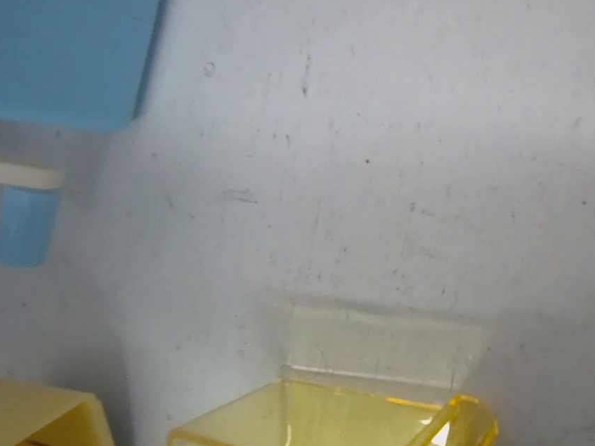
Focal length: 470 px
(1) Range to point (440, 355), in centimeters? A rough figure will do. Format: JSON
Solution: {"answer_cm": 10}
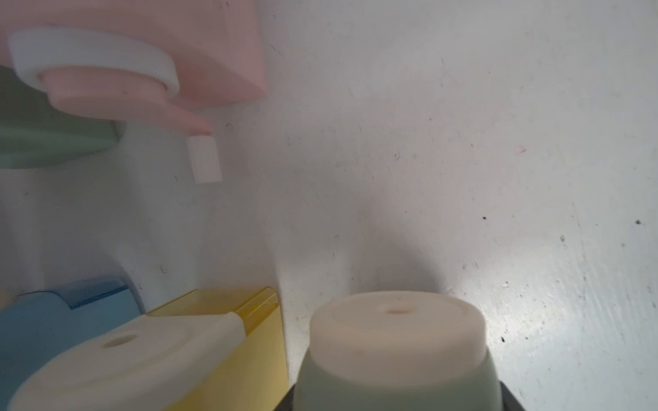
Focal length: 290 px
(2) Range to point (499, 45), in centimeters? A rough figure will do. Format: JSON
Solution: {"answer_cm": 12}
